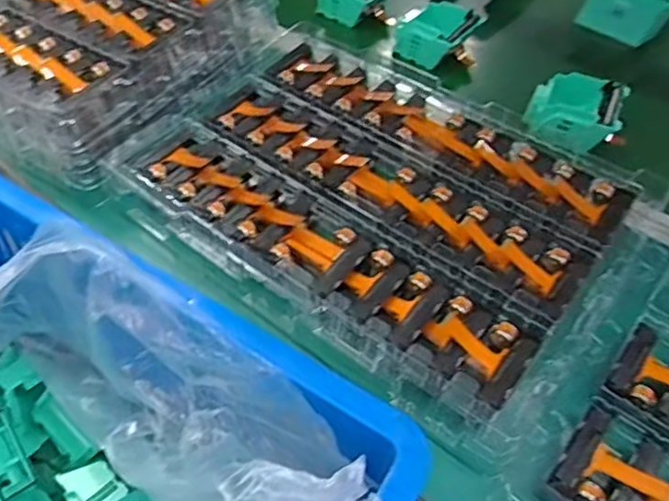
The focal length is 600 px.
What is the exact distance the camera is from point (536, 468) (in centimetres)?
38.9

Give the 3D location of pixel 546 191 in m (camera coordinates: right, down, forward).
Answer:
(0.170, -0.048, 0.495)

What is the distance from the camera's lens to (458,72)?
0.696 m

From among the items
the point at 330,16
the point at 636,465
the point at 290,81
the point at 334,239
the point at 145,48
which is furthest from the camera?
the point at 330,16

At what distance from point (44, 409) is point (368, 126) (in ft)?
1.312

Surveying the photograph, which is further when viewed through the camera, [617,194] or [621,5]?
[621,5]

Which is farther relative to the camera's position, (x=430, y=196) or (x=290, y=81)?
(x=290, y=81)

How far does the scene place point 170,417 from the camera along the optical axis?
1.427 ft

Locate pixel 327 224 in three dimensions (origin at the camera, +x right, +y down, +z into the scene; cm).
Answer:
(-0.6, -2.1, 47.2)

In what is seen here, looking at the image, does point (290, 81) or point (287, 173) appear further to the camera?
point (290, 81)

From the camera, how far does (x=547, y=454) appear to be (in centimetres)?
39.5

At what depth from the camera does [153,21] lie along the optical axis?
0.565m

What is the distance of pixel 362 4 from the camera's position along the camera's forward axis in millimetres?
715

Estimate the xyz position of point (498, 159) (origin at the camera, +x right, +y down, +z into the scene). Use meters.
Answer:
(0.138, -0.077, 0.518)

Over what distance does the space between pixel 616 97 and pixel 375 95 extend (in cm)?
24.8

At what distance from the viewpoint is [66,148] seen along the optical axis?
1.600ft

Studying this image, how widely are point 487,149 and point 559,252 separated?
0.377ft

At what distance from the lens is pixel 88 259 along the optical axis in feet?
1.326

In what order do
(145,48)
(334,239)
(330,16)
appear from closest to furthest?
(334,239) → (145,48) → (330,16)

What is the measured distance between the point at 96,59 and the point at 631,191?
1.533ft

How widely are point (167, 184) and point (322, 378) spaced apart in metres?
0.221

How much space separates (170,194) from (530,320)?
0.286 metres

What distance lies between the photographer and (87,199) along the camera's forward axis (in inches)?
20.52
